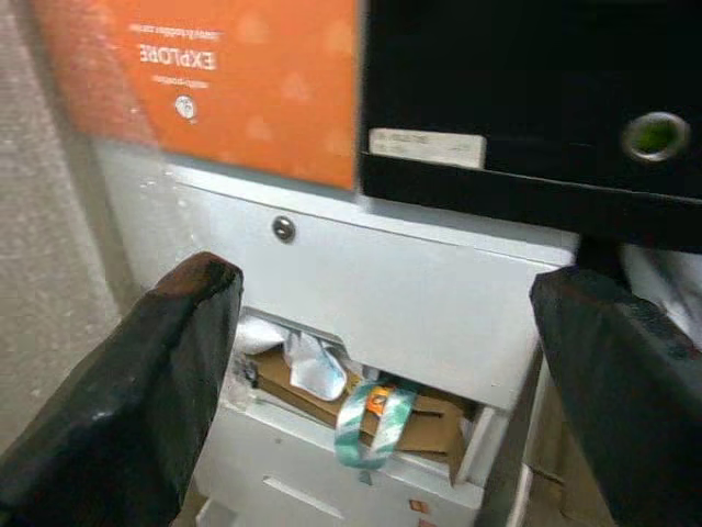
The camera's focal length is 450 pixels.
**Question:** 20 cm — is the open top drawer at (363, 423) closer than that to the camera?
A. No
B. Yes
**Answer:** A

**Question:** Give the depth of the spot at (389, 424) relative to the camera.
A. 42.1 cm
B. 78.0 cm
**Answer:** A

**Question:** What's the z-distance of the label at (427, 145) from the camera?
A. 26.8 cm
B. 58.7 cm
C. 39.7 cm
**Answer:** A

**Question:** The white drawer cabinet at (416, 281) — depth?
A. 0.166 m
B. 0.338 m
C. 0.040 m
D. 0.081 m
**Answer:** B

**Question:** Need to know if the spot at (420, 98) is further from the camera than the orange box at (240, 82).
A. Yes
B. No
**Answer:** B

